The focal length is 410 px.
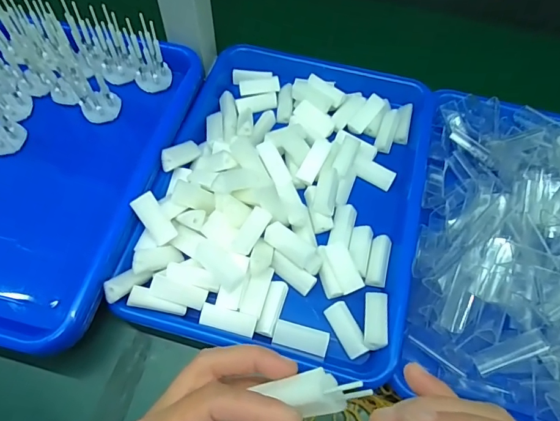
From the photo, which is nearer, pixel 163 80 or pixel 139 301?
pixel 139 301

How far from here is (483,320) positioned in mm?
344

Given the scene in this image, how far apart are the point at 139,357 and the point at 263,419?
0.650ft

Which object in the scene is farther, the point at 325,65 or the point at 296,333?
the point at 325,65

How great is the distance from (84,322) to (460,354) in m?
0.30

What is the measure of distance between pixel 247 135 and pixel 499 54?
2.38m

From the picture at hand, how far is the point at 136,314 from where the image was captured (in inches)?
13.45

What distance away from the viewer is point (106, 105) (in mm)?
425

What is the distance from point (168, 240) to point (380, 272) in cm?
19.1

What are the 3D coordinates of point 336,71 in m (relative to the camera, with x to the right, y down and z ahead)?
(0.065, -0.159, 0.474)

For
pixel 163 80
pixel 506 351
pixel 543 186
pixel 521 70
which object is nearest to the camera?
pixel 506 351

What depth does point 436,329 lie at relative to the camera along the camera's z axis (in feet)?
1.14

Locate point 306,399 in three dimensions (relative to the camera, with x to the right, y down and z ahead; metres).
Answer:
(0.013, 0.089, 0.196)

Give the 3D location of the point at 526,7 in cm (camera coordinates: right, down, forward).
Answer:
(125.8, -103.6, 211.5)

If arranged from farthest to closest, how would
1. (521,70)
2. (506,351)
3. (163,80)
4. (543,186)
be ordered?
(521,70) → (163,80) → (543,186) → (506,351)

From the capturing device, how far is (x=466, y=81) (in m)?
2.37

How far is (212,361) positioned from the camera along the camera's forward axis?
0.718ft

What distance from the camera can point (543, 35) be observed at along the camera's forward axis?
6.991ft

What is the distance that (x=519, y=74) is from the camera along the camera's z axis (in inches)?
89.56

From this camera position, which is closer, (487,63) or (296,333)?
(296,333)

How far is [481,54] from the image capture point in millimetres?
2327

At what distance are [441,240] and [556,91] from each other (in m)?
2.41

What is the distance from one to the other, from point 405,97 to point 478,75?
223.7 cm
